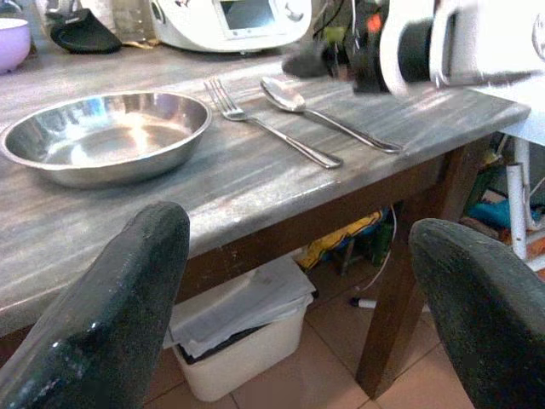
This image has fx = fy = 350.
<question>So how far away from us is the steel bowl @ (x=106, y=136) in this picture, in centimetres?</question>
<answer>From the viewpoint of this photo, the steel bowl @ (x=106, y=136) is 31.2 cm away.</answer>
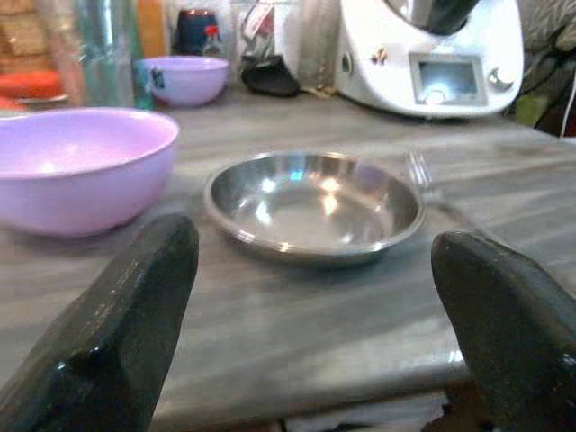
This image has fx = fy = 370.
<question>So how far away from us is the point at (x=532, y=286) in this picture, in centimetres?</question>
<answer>From the viewpoint of this photo, the point at (x=532, y=286) is 6.7 cm away.</answer>
